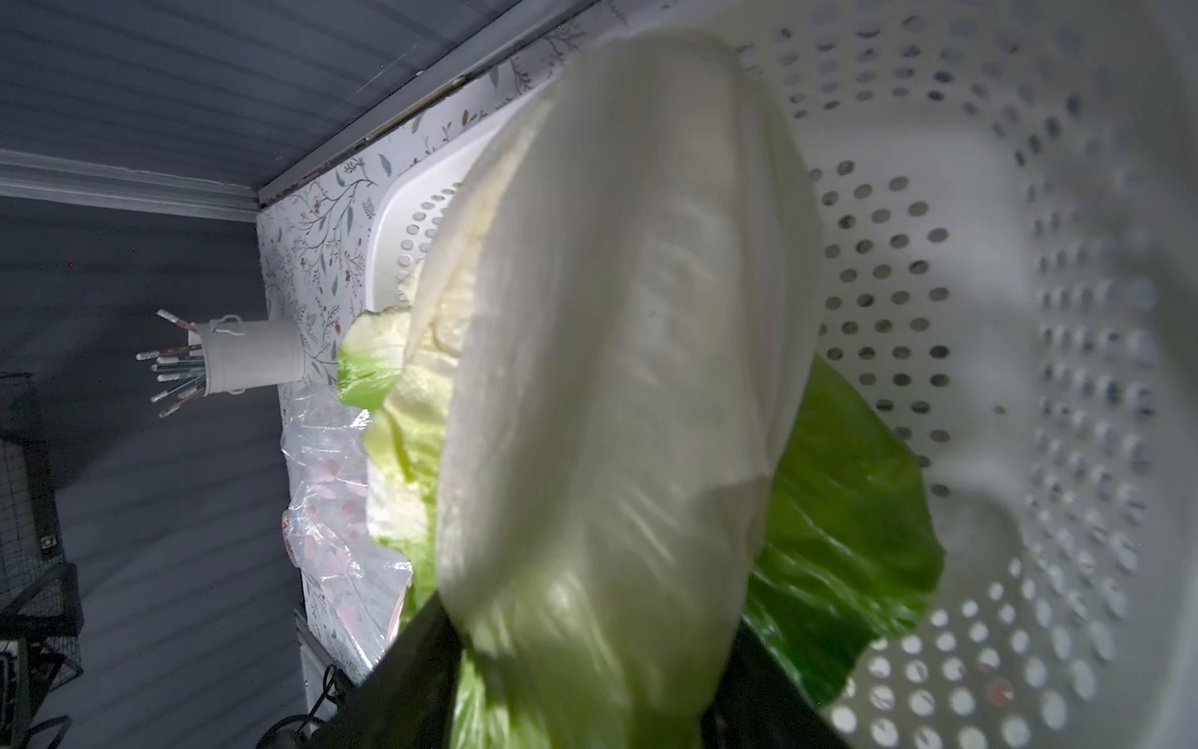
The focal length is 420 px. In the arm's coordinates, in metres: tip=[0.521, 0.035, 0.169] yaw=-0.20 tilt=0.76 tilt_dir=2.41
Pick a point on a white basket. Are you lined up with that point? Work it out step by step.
White basket: at (933, 149)
Where the gripper would land if it went straight down: (583, 607)
Error right in the picture ≈ 0.053 m
Error up in the picture ≈ 0.119 m
Picture right, in the arm's axes = (cos(yaw), sin(yaw)) = (cos(-0.20), sin(-0.20)) = (0.980, -0.199)
Picture up, in the arm's axes = (-sin(yaw), cos(yaw)) = (0.199, 0.980)
Move = error right · picture right + error up · picture up = 0.053 · (0.980, -0.199) + 0.119 · (0.199, 0.980) = (0.076, 0.106) m
Target = tip + move = (0.521, 0.035) + (0.076, 0.106) = (0.597, 0.141) m
Distance to move = √(0.076² + 0.106²) = 0.130 m
Lined up (within 0.02 m)? 0.130 ≥ 0.02, so no
